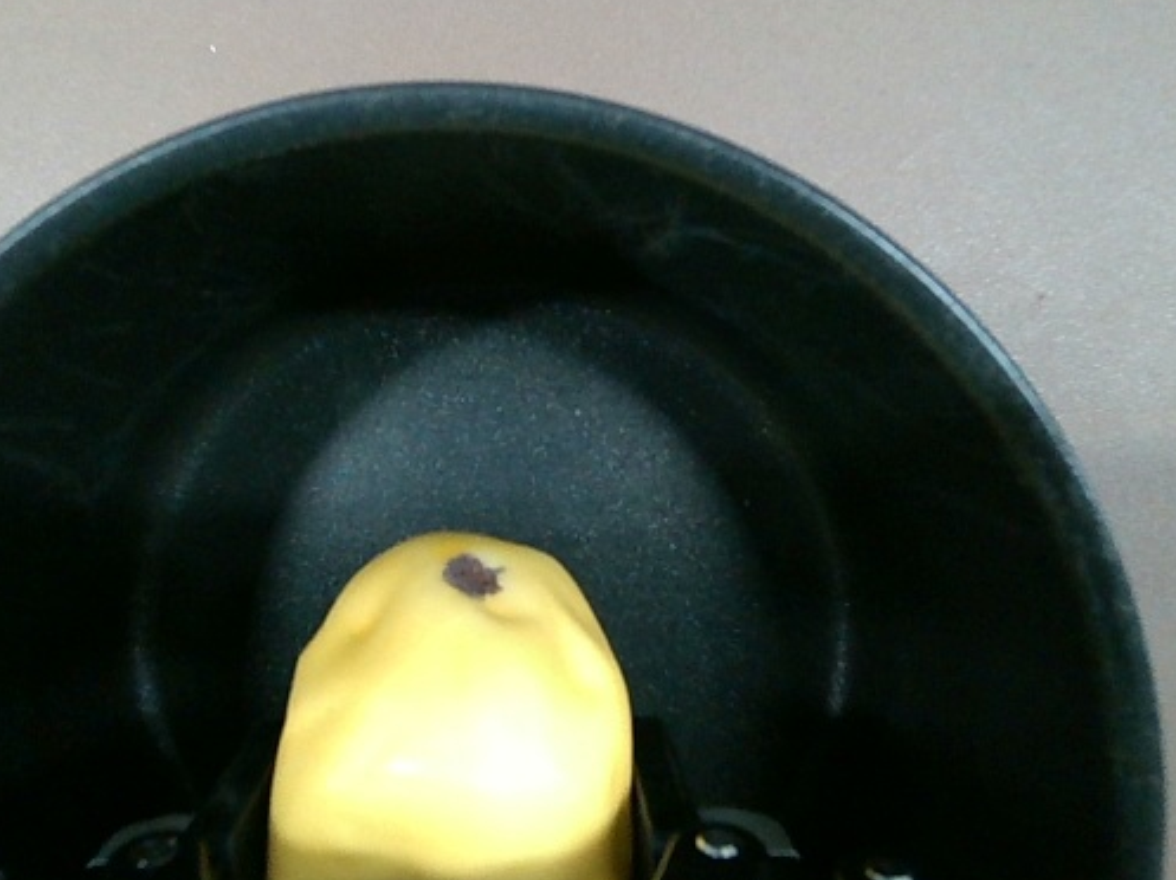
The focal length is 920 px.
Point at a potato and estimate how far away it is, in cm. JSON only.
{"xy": [450, 779], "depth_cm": 12.2}
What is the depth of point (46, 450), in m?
0.149
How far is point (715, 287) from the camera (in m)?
0.152
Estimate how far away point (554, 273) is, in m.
0.183
